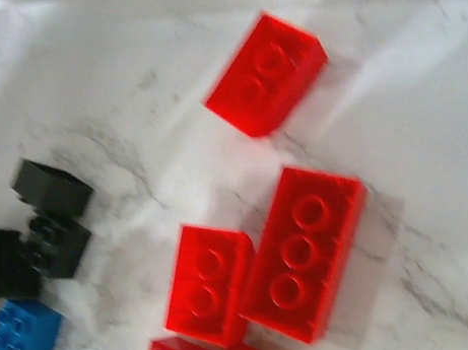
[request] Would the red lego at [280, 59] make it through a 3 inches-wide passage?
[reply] yep
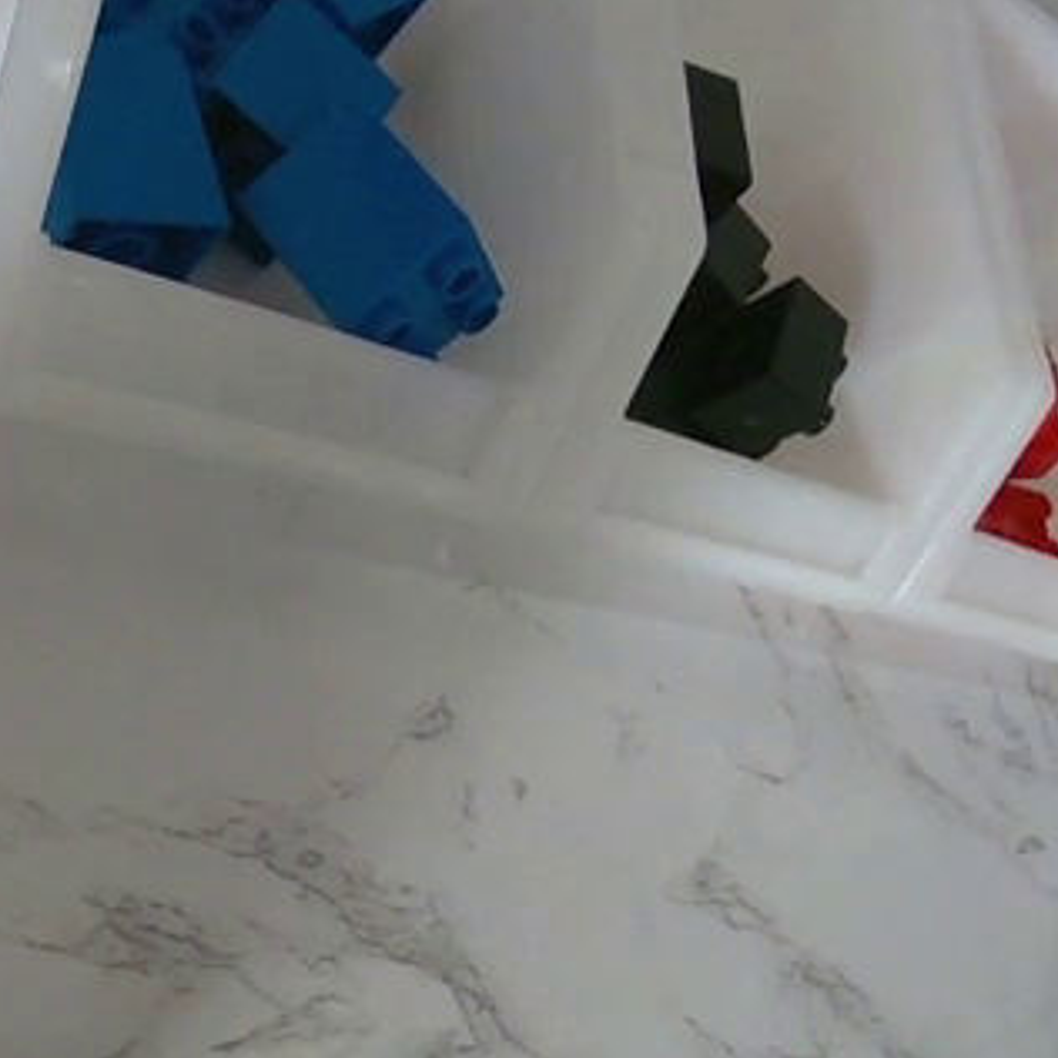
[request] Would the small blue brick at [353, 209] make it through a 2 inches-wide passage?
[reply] yep
